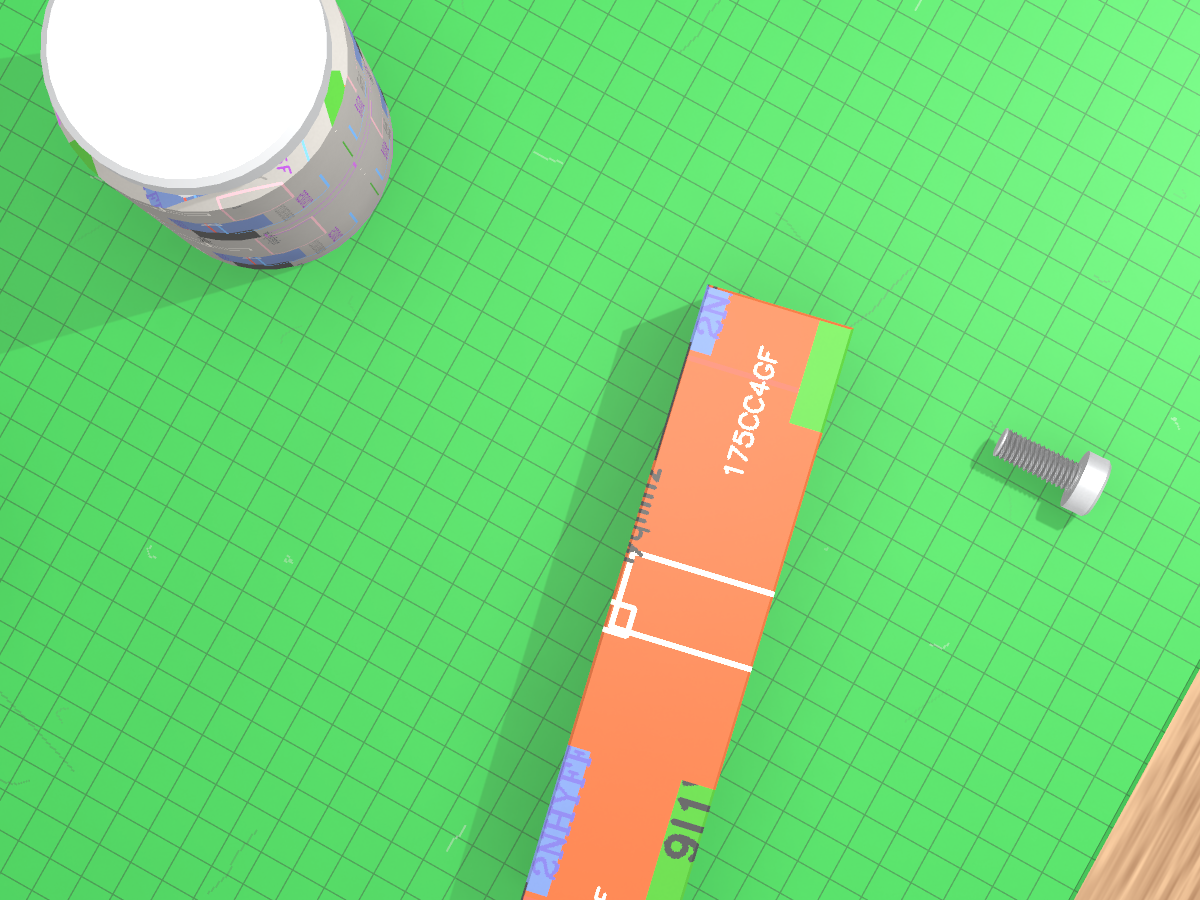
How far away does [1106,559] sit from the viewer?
0.714 meters

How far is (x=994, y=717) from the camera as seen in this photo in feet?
2.338

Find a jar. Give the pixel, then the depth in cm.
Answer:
[224, 119], 57.8 cm

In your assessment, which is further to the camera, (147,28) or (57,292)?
(57,292)

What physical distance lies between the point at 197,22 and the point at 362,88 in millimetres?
65

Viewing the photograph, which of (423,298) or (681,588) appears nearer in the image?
(681,588)

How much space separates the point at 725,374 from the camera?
680 mm

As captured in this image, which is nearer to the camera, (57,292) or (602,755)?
(602,755)

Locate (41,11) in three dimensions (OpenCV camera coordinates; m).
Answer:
(-0.176, -0.138, 0.726)

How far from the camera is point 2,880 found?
0.713 metres

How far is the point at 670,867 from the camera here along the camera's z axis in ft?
2.209

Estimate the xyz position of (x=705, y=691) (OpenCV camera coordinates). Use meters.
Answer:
(0.031, 0.071, 0.676)

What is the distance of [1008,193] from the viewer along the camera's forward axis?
720 mm

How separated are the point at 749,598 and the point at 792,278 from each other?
0.107 meters

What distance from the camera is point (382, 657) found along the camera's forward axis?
715 mm

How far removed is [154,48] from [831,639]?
0.278 metres

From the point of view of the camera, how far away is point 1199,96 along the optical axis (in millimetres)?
721

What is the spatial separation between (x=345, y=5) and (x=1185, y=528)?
1.014 ft
